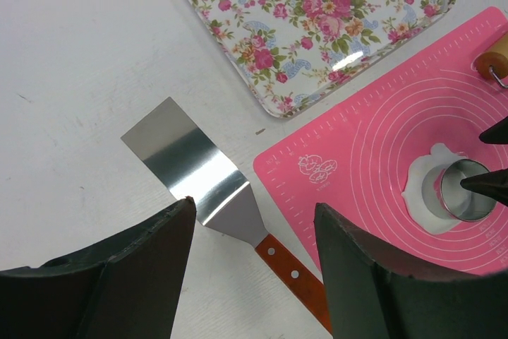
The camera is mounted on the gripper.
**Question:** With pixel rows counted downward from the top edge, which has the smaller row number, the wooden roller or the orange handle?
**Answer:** The wooden roller.

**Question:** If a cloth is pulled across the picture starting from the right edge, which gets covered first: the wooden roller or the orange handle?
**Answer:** The wooden roller.

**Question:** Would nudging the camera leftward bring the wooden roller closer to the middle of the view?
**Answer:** No.

